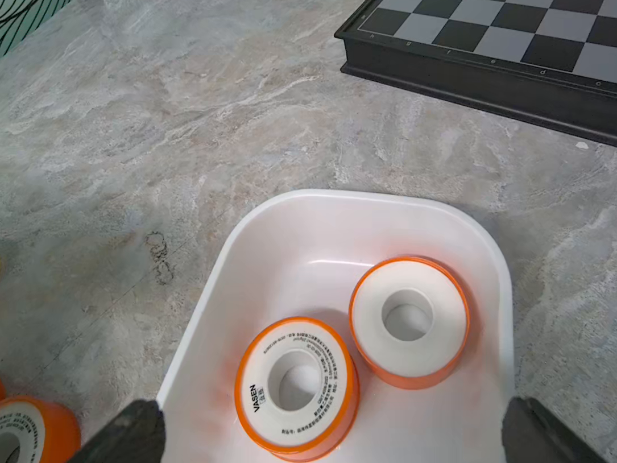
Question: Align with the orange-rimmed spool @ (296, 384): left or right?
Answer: left

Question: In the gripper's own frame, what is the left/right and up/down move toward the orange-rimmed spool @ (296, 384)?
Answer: left by 0.8 in / down by 4.3 in

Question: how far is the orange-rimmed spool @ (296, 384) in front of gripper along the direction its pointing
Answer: 3.9 in

